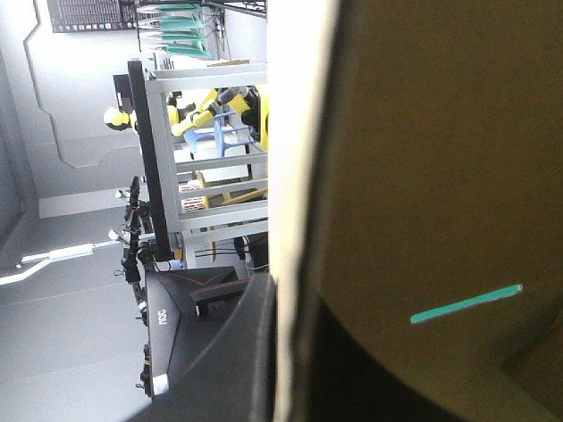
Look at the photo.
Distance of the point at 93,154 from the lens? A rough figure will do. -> 492 cm
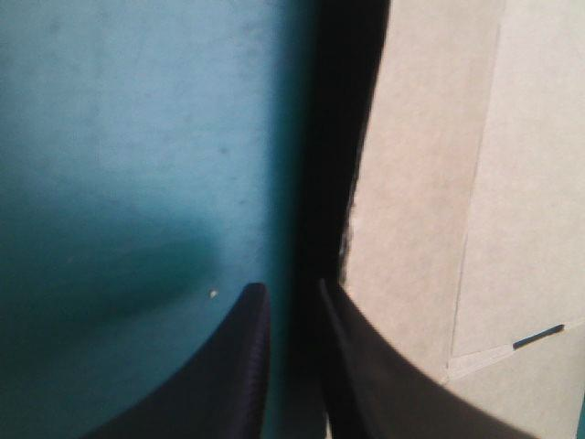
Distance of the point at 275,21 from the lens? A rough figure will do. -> 14 cm
